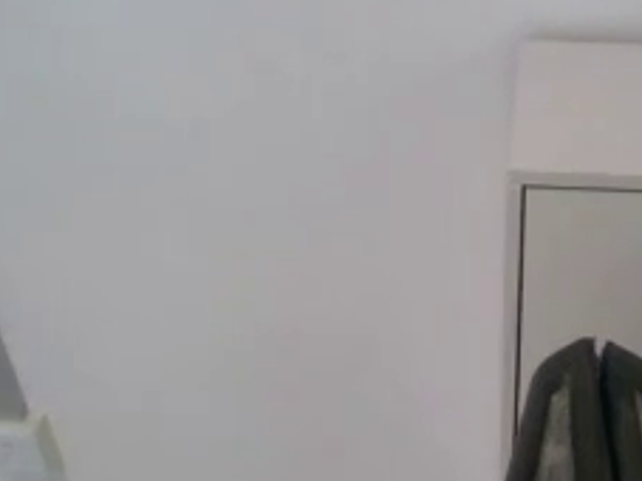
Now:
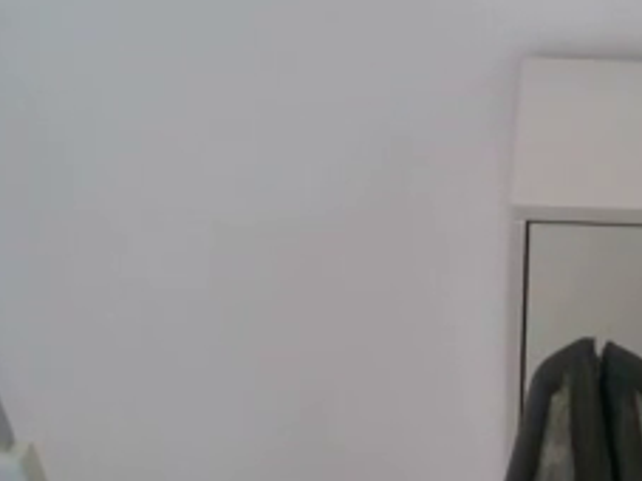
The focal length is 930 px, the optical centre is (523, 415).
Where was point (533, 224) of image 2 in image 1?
[528, 189]
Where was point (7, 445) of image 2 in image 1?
[21, 416]
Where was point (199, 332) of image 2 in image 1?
[209, 306]
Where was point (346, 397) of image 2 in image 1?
[350, 370]
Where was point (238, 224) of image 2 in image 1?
[248, 201]
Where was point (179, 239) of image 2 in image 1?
[191, 215]
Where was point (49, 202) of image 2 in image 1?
[66, 178]
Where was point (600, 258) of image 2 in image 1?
[592, 223]
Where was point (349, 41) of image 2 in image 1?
[355, 23]
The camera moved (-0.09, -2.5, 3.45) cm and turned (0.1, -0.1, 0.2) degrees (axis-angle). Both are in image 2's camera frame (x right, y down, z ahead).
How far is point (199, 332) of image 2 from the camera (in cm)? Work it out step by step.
Same point in image 1: (209, 306)
Lens distortion: small
Without the rotation = (209, 306) rotated by (-0.1, 0.1, -0.2) degrees = (210, 309)
Disparity in y = 309 − 332 = -23 px
Pixels from centre = 309 − 415 = -106 px
Depth = (focal length × move down − pixels from centre × move ahead) ÷ disparity = (930 × (-2.5) − (-106) × 3.45) ÷ (-23) = (-2325 − (-365.7)) ÷ (-23) = -1959.3 ÷ (-23) = 85.2 cm
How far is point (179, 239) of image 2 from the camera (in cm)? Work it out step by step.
Same point in image 1: (191, 215)
Lens distortion: small
Without the rotation = (191, 215) rotated by (-0.1, 0.1, -0.2) degrees = (192, 218)
Disparity in y = 218 − 239 = -21 px
Pixels from centre = 218 − 415 = -197 px
Depth = (focal length × move down − pixels from centre × move ahead) ÷ disparity = (930 × (-2.5) − (-197) × 3.45) ÷ (-21) = (-2325 − (-679.65)) ÷ (-21) = -1645.35 ÷ (-21) = 78.3 cm
